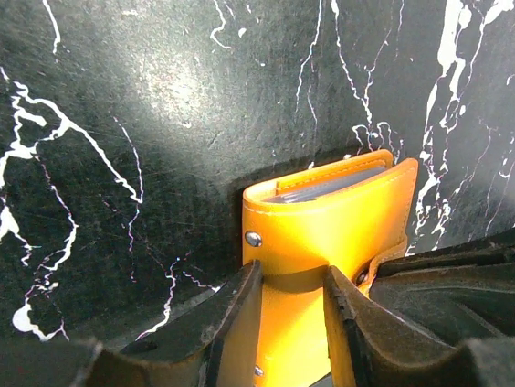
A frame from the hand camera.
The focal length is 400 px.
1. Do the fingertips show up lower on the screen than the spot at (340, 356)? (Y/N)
N
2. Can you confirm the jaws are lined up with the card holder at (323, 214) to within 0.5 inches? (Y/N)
N
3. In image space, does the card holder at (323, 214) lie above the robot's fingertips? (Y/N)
Y
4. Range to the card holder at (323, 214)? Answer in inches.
about 5.3 inches
